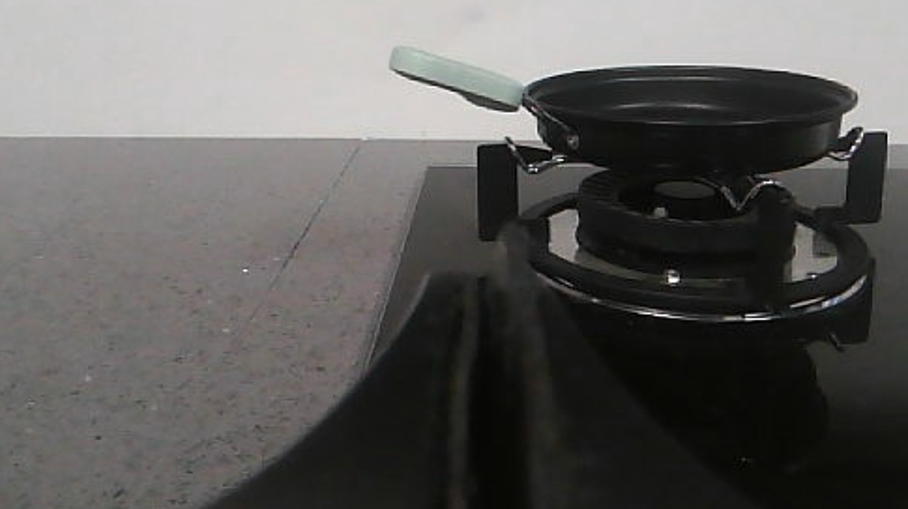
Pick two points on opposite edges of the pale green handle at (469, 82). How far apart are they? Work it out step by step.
Actual size ≈ 6.3 cm
Opposite edges: (390, 56), (521, 100)
Apparent size = √((521 - 390)² + (100 - 56)²) = 138 px
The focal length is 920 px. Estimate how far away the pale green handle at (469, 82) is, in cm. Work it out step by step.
Depth = focal length · actual size / apparent size = 920 · 6.3 / 138 = 42.0 cm
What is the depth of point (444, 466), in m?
0.073
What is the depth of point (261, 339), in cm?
39.8
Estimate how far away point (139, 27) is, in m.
0.740
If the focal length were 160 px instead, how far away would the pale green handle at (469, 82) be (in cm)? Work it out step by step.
Depth = focal length · actual size / apparent size = 160 · 6.3 / 138 = 7.3 cm
